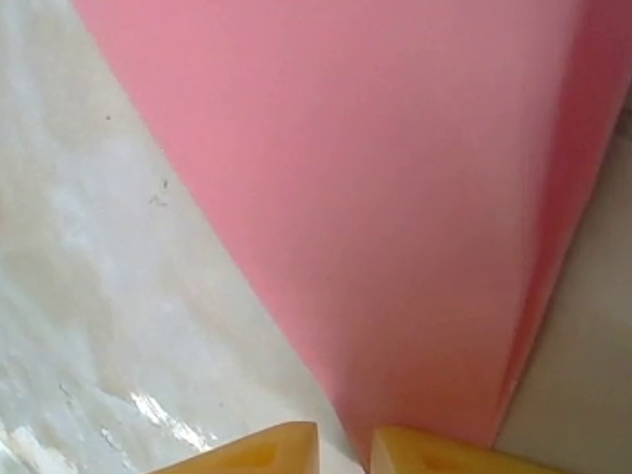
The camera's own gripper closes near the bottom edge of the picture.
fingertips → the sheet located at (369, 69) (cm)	5.2
